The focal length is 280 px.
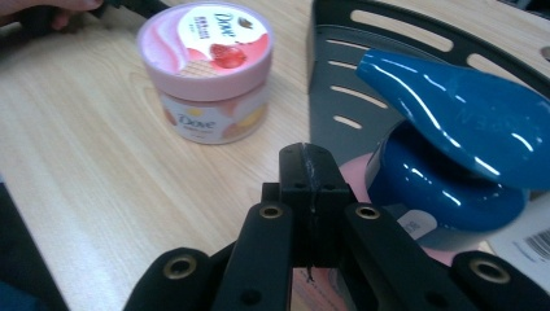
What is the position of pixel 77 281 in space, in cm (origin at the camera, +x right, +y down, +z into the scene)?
(-11.9, 7.7, 16.9)

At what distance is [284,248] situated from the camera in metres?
0.061

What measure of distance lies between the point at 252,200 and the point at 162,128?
10.2 centimetres

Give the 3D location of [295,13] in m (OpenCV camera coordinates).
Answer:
(0.026, -0.182, 0.361)

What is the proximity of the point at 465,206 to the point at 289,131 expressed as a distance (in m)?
0.156

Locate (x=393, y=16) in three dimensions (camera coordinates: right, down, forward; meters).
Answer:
(0.130, -0.152, 0.307)

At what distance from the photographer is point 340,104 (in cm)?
26.6

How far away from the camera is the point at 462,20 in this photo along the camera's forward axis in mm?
373

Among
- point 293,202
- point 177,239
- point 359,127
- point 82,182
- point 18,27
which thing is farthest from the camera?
point 18,27

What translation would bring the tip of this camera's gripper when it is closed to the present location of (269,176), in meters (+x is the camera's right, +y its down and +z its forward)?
(-0.013, 0.010, 0.106)

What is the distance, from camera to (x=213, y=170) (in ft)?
0.719

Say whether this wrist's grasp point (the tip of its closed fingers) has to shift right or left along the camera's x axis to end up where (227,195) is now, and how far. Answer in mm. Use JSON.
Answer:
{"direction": "left", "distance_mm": 43}

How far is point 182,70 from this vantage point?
0.179m

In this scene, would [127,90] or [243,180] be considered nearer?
[243,180]

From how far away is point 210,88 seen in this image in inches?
7.17

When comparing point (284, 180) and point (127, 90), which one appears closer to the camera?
point (284, 180)

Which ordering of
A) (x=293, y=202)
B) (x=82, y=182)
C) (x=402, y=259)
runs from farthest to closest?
(x=82, y=182) > (x=293, y=202) > (x=402, y=259)

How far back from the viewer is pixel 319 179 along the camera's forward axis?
85 millimetres

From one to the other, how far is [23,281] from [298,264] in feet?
0.625

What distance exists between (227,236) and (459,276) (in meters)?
0.154

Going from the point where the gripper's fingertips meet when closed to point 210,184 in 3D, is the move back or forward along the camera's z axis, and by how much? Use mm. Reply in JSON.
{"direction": "forward", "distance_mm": 99}

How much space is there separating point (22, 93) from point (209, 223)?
21.9 centimetres

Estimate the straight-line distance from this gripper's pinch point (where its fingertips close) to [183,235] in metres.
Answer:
0.114

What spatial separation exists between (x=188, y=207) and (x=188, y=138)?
0.059m

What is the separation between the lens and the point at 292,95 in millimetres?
273

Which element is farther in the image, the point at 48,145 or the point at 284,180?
the point at 48,145

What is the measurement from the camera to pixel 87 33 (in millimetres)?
313
